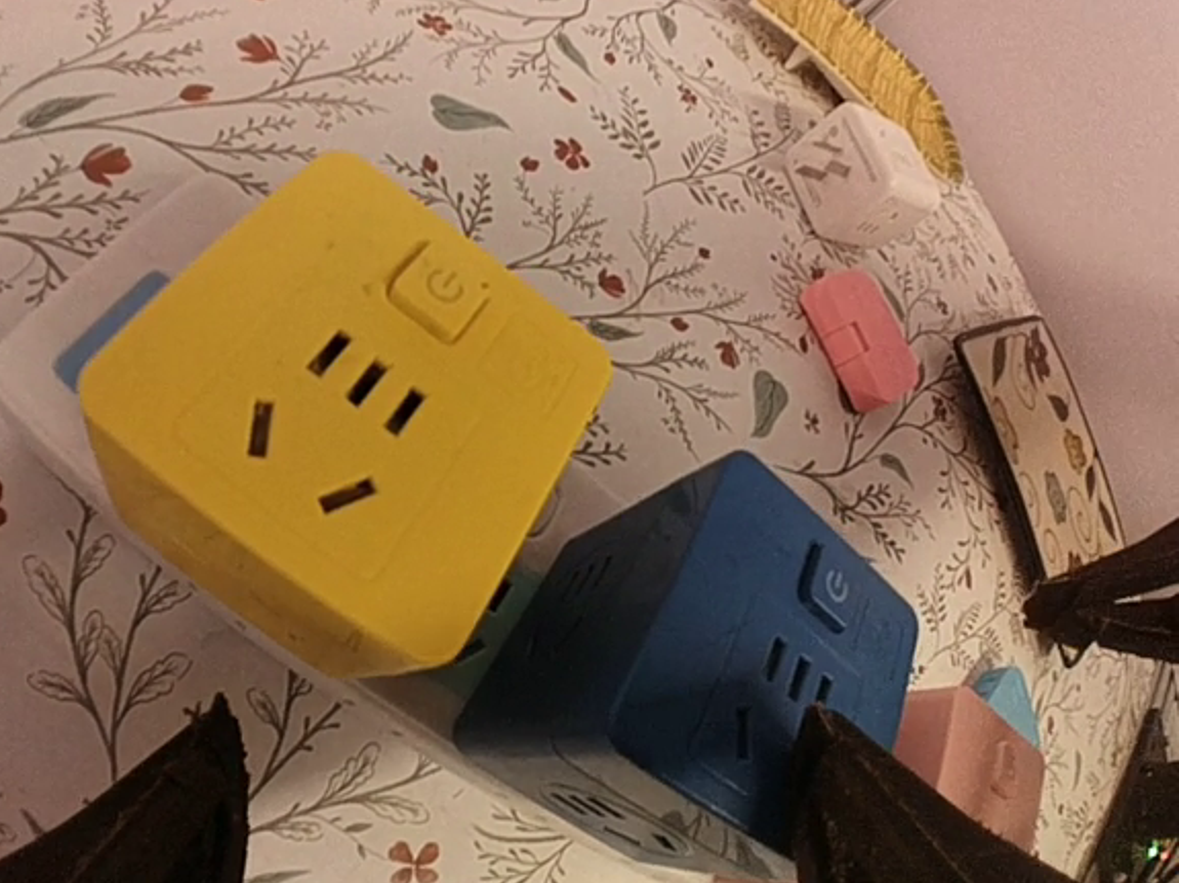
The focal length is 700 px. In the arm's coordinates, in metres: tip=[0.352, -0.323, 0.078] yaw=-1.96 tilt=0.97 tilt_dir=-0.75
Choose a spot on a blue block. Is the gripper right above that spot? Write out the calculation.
Blue block: at (657, 677)
Where the gripper would land: (519, 759)
Gap right in the image: about 0.013 m
Gap up in the image: about 0.012 m
Image right, in the arm's axes = (cos(yaw), sin(yaw)) = (cos(-1.96), sin(-1.96)) = (-0.379, -0.925)
Image up, in the arm's axes = (-sin(yaw), cos(yaw)) = (0.925, -0.379)
Move = gap right * image right + gap up * image up = 0.013 * (-0.379, -0.925) + 0.012 * (0.925, -0.379) = (0.006, -0.017) m
Goal = tip + move = (0.352, -0.323) + (0.006, -0.017) = (0.358, -0.340) m
Distance to move = sqrt(0.006^2 + (-0.017)^2) = 0.018 m
Lined up (within 0.02 m)? 0.018 < 0.02, so yes
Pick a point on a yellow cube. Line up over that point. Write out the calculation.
Yellow cube: at (339, 421)
Where the gripper would land: (519, 759)
Gap right in the image: about -0.033 m
Gap up in the image: about 0.043 m
Image right, in the arm's axes = (cos(yaw), sin(yaw)) = (cos(-1.96), sin(-1.96)) = (-0.379, -0.925)
Image up, in the arm's axes = (-sin(yaw), cos(yaw)) = (0.925, -0.379)
Move = gap right * image right + gap up * image up = -0.033 * (-0.379, -0.925) + 0.043 * (0.925, -0.379) = (0.052, 0.014) m
Goal = tip + move = (0.352, -0.323) + (0.052, 0.014) = (0.404, -0.309) m
Distance to move = sqrt(0.052^2 + 0.014^2) = 0.054 m
Lined up before moving (within 0.02 m)? 0.054 >= 0.02, so no
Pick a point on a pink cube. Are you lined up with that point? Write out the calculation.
Pink cube: at (858, 328)
Where the gripper would land: (519, 759)
Gap right in the image: about 0.202 m
Gap up in the image: about 0.161 m
Image right, in the arm's axes = (cos(yaw), sin(yaw)) = (cos(-1.96), sin(-1.96)) = (-0.379, -0.925)
Image up, in the arm's axes = (-sin(yaw), cos(yaw)) = (0.925, -0.379)
Move = gap right * image right + gap up * image up = 0.202 * (-0.379, -0.925) + 0.161 * (0.925, -0.379) = (0.072, -0.248) m
Goal = tip + move = (0.352, -0.323) + (0.072, -0.248) = (0.424, -0.571) m
Distance to move = sqrt(0.072^2 + (-0.248)^2) = 0.258 m
Lined up (within 0.02 m)? 0.258 >= 0.02, so no
